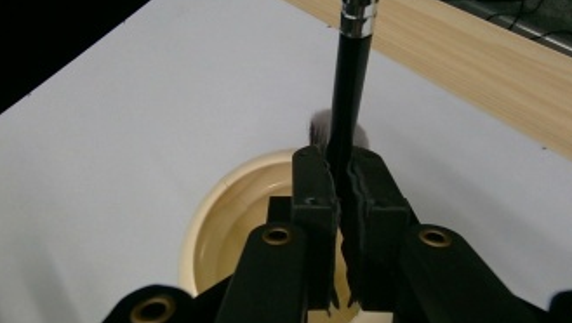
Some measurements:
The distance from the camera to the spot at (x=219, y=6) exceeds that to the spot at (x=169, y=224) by 0.104 m.
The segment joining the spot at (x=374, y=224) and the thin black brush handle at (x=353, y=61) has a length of 0.036 m.
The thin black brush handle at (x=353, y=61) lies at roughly 0.083 m from the camera.
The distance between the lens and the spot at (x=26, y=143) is 0.370 m.
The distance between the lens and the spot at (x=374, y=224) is 0.077 m.
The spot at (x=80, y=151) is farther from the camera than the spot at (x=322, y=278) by 0.266 m.
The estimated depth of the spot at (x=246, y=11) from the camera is 0.379 m.
